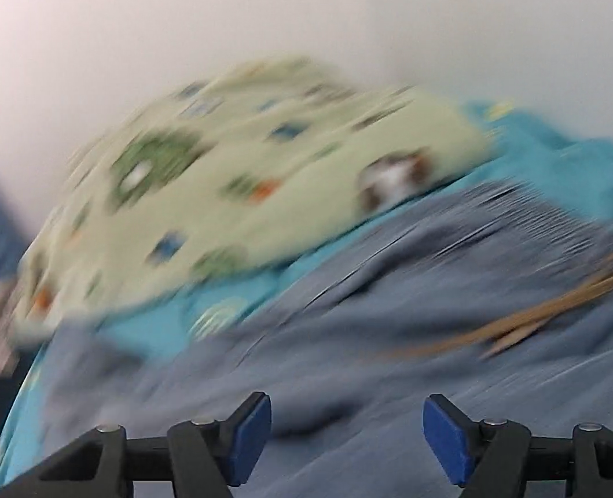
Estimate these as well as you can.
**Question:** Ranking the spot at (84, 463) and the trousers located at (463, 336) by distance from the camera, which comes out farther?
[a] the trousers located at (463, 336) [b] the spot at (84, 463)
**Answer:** a

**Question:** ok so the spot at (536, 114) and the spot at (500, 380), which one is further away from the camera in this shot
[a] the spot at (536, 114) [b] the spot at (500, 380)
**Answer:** a

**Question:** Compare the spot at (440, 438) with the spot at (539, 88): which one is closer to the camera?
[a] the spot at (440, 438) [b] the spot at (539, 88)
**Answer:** a

